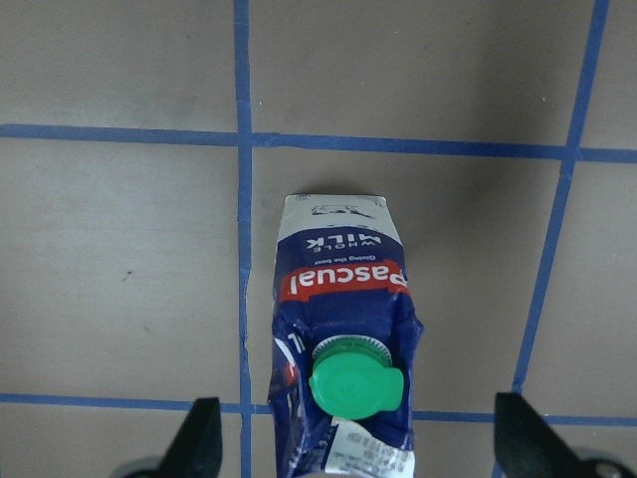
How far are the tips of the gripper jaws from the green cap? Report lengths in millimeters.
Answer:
16 millimetres
